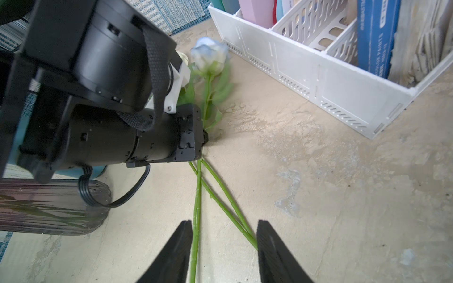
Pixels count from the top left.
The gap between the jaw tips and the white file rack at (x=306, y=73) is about 20.9 cm.
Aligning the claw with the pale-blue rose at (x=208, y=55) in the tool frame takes 3.2 cm to the left and 8.8 cm up.
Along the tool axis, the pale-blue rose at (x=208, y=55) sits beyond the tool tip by 26.9 cm.
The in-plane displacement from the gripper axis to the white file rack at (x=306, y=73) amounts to 10.8 cm to the right and 6.7 cm up.
